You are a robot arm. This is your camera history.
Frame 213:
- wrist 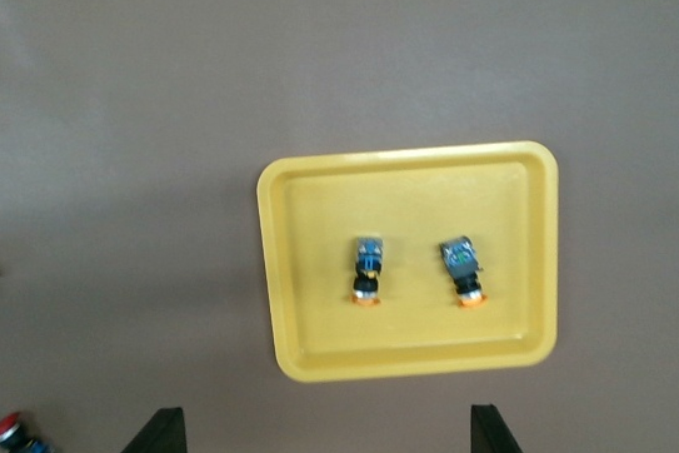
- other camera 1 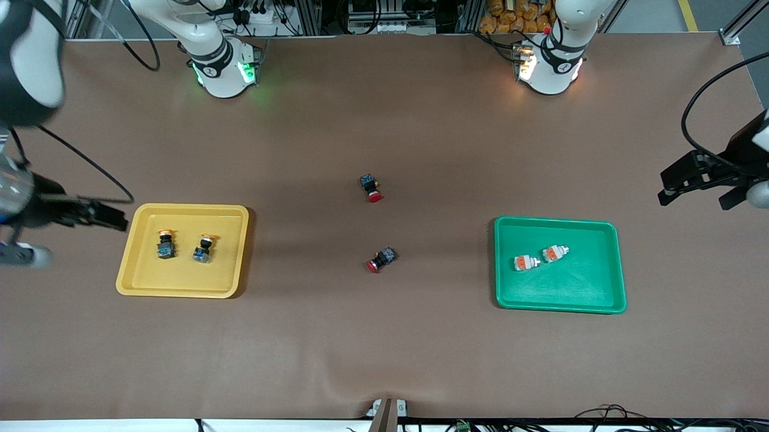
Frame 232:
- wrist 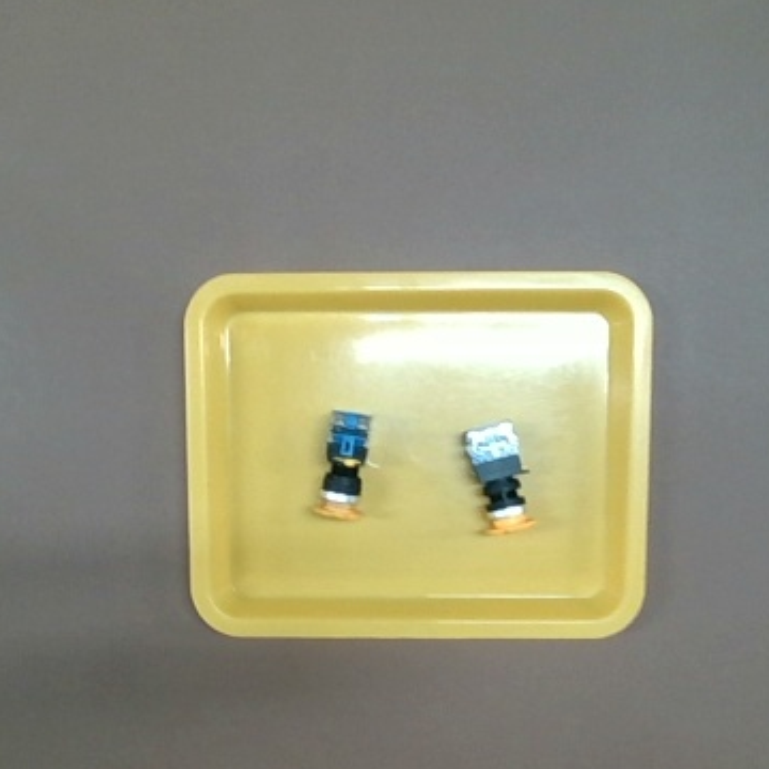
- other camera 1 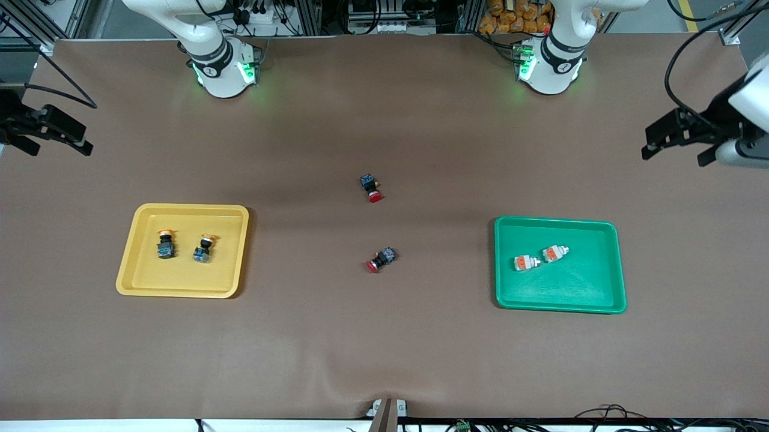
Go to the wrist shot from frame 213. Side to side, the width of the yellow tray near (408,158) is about 33.4 cm.
